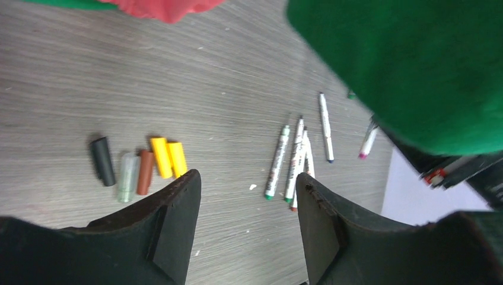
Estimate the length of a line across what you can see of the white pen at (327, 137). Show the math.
Real size ≈ 13.0 cm
Edges: (321, 92), (331, 163)
Apparent size = √((331 − 321)² + (163 − 92)²) = 72 px
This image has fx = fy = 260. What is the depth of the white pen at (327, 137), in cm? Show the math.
Depth = focal length × real size ÷ apparent size = 260 × 13.0 ÷ 72 = 46.9 cm
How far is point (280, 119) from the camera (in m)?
0.36
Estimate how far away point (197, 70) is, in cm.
26.5
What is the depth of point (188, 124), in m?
0.27
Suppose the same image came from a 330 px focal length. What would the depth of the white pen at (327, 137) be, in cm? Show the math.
Depth = focal length × real size ÷ apparent size = 330 × 13.0 ÷ 72 = 59.6 cm
